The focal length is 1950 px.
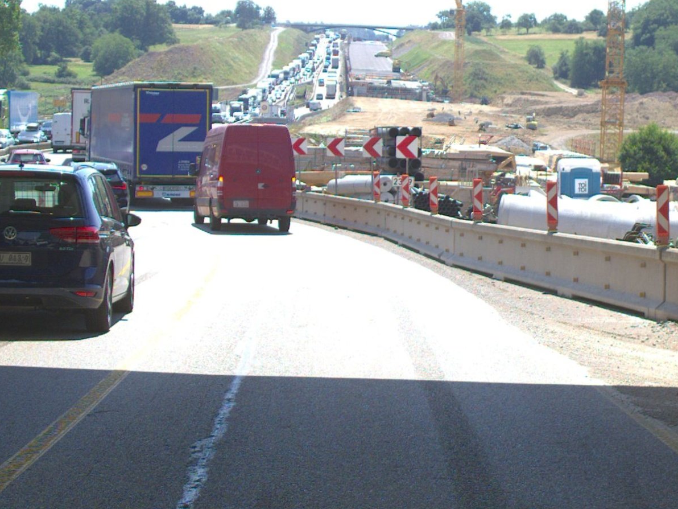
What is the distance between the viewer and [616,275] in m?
24.3

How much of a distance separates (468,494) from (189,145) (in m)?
53.9

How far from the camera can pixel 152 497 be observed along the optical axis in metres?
9.46

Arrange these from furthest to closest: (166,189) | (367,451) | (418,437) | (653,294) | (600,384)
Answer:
(166,189) → (653,294) → (600,384) → (418,437) → (367,451)

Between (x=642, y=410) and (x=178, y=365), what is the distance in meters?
4.49

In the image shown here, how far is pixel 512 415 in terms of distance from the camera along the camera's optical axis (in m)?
13.0

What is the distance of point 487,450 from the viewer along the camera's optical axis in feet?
36.9

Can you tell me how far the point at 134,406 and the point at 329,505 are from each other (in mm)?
4197

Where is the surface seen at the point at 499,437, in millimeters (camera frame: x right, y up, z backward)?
(973, -1100, -11794)

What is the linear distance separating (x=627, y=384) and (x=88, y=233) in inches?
219

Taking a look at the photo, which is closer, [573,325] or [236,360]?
[236,360]

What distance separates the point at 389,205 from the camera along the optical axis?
46.8 metres

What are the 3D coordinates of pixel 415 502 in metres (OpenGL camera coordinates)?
(0.37, -1.18, -9.39)

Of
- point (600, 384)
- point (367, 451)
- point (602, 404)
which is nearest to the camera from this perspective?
point (367, 451)

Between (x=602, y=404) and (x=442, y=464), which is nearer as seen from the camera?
(x=442, y=464)

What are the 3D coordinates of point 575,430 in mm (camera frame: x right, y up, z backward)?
(1496, -1104, -12295)

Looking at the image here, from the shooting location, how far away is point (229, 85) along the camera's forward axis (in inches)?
2490

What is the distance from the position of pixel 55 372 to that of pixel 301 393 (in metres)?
2.35

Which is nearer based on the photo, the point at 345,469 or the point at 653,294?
the point at 345,469

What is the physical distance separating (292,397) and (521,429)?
2.13 metres

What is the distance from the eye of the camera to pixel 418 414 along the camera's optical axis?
13.1 meters

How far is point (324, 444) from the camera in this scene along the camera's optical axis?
37.4ft

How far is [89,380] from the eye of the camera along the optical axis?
1485cm
